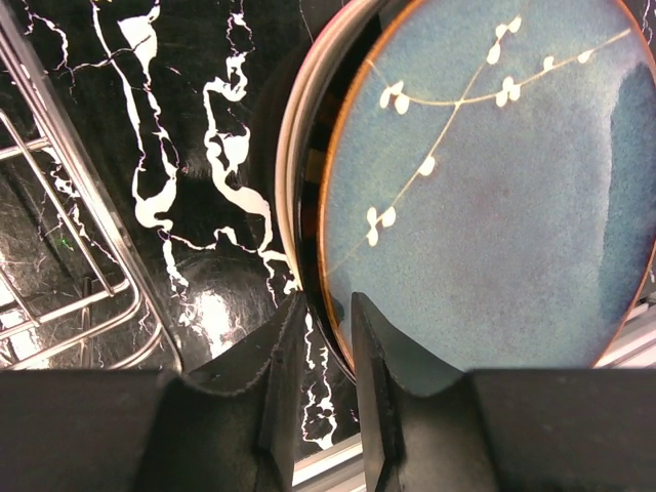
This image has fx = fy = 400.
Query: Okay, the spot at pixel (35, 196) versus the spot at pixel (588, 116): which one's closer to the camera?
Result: the spot at pixel (35, 196)
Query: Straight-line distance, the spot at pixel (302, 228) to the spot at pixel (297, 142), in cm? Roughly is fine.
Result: approximately 3 cm
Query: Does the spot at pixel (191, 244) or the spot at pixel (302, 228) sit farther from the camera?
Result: the spot at pixel (191, 244)
